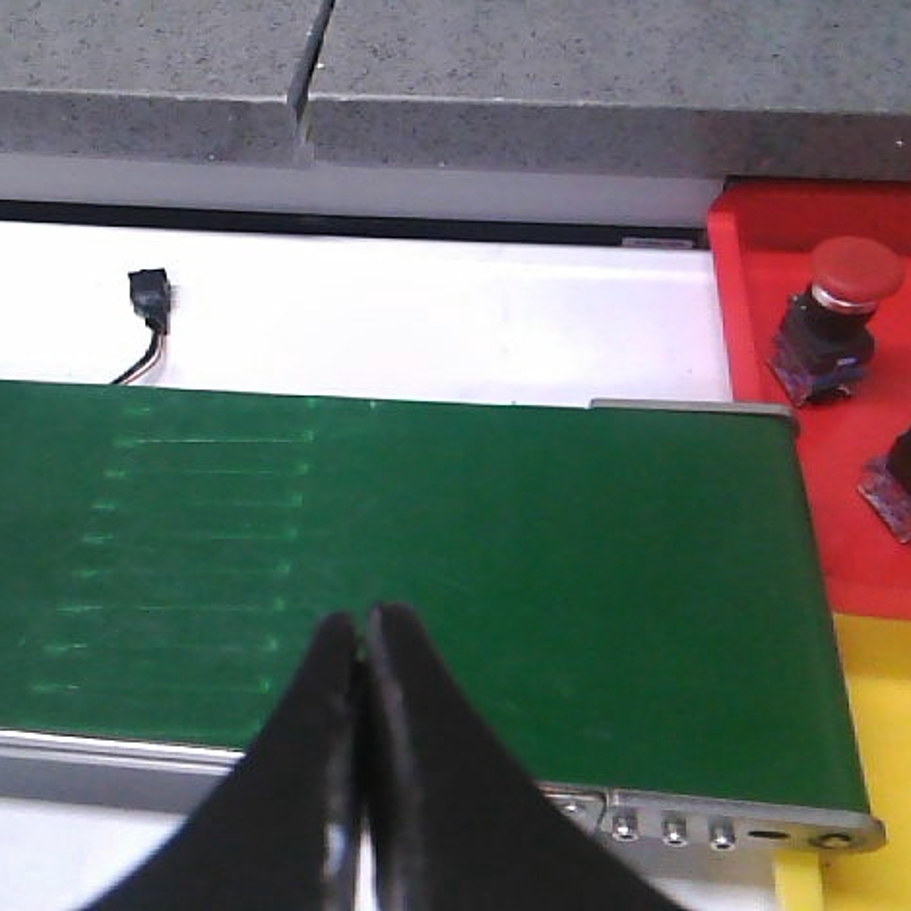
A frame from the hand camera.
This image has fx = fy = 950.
Is the small black connector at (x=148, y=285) farther right than the robot hand?
=> no
Compared with the small black connector, is the red button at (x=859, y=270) further right or left in the photo?
=> right
